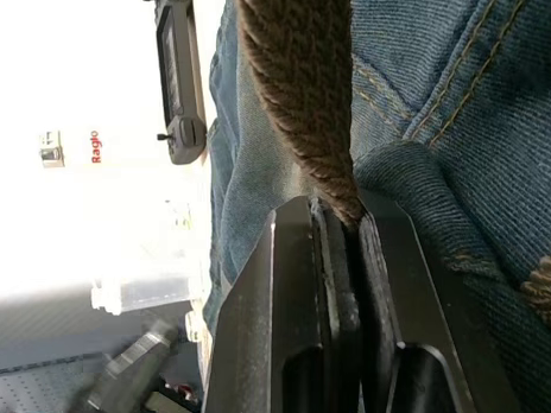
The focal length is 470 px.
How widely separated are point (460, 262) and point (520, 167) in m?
0.022

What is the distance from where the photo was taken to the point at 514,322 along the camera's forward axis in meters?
0.071

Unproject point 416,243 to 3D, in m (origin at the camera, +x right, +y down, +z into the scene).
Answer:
(0.022, 0.006, 0.071)

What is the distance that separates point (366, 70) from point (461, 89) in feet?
0.120

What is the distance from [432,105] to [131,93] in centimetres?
67.0

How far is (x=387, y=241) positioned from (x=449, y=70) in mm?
43

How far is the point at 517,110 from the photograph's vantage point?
0.080 m

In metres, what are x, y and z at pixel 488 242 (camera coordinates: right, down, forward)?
(0.041, 0.007, 0.087)

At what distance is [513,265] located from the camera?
82 mm

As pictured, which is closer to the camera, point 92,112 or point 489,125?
point 489,125

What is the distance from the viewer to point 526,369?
6.8 cm

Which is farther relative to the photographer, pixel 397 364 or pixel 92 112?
pixel 92 112

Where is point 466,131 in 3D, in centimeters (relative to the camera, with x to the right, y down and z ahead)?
(3.9, -1.6, 9.2)

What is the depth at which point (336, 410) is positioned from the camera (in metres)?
0.063

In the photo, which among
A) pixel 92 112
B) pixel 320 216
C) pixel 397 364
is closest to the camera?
pixel 397 364

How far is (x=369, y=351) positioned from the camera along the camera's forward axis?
2.44 inches

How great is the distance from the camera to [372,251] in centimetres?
7.0

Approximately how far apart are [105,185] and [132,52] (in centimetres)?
24.3

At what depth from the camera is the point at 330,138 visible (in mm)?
68

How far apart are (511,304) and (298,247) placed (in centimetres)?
3.7

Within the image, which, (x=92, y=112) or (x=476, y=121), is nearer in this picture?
(x=476, y=121)

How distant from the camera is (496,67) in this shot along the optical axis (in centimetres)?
7.9

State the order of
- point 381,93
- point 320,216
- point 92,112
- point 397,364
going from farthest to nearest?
point 92,112 → point 381,93 → point 320,216 → point 397,364
